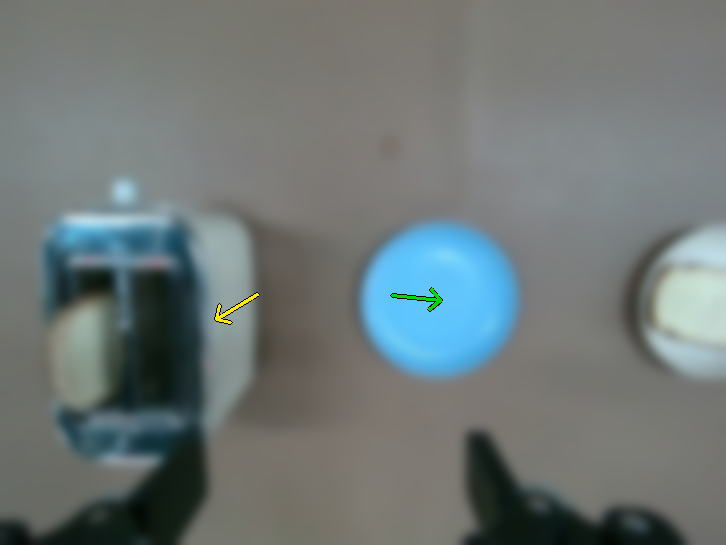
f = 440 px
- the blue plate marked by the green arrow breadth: 20.2 centimetres
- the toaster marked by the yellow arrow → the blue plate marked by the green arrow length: 28.9 centimetres
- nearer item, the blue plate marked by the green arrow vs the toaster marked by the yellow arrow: the toaster
